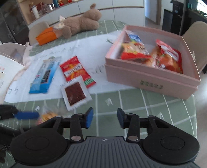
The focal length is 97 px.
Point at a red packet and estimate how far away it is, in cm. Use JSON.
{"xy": [76, 71], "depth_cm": 24.6}
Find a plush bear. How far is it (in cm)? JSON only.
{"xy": [80, 23], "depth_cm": 38.4}
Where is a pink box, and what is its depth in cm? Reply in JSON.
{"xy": [148, 76], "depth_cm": 15.6}
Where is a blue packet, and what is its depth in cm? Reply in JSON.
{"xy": [44, 74], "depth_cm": 25.8}
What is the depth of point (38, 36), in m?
0.42
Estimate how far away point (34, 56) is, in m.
0.40
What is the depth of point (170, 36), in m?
0.22
